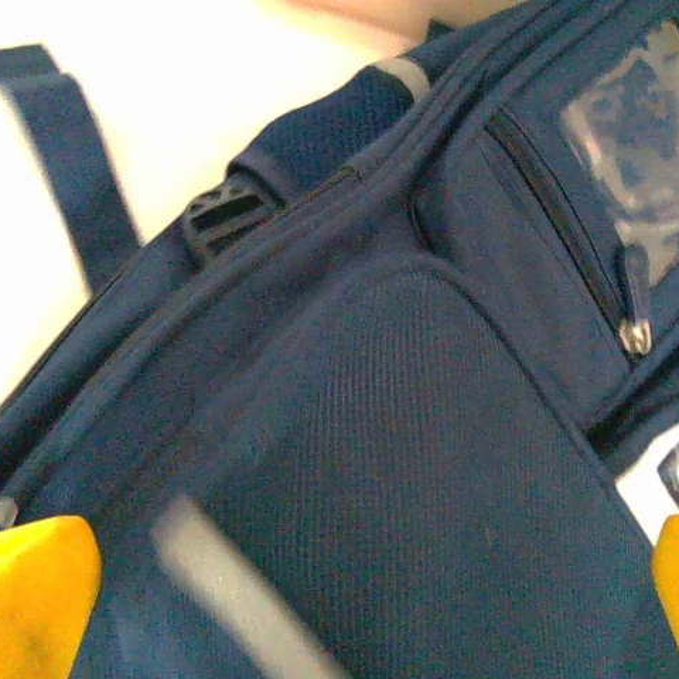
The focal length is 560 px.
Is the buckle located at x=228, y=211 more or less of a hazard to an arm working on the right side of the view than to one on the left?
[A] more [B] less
B
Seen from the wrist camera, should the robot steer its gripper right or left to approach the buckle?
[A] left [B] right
A
